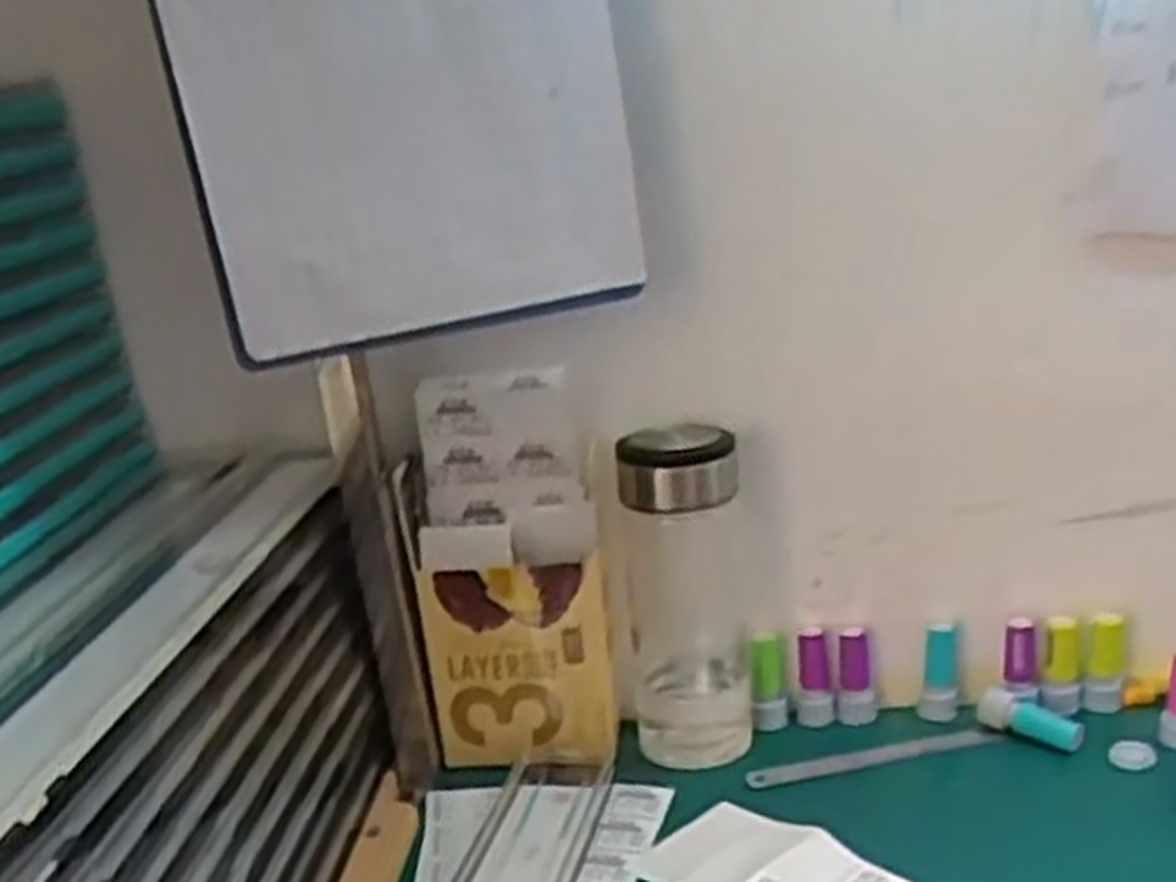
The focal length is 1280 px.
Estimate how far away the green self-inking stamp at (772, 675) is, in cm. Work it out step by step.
Edge pixels: (767, 631), (771, 732)
Actual size: about 6.3 cm
Size in pixels = sqrt((771 - 767)^2 + (732 - 631)^2) = 101 px
Depth = focal length * actual size / size in pixels = 1280 * 6.3 / 101 = 79.8 cm
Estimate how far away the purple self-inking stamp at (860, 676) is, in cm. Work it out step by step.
Edge pixels: (857, 627), (856, 726)
Actual size: about 6.2 cm
Size in pixels = sqrt((857 - 856)^2 + (726 - 627)^2) = 99 px
Depth = focal length * actual size / size in pixels = 1280 * 6.2 / 99 = 80.2 cm
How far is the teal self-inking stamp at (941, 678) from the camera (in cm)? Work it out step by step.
Edge pixels: (949, 620), (937, 723)
Actual size: about 6.4 cm
Size in pixels = sqrt((949 - 937)^2 + (723 - 620)^2) = 104 px
Depth = focal length * actual size / size in pixels = 1280 * 6.4 / 104 = 78.8 cm
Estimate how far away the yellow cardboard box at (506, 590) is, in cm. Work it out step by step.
Edge pixels: (481, 372), (525, 760)
Actual size: about 23.1 cm
Size in pixels = sqrt((525 - 481)^2 + (760 - 372)^2) = 390 px
Depth = focal length * actual size / size in pixels = 1280 * 23.1 / 390 = 75.8 cm
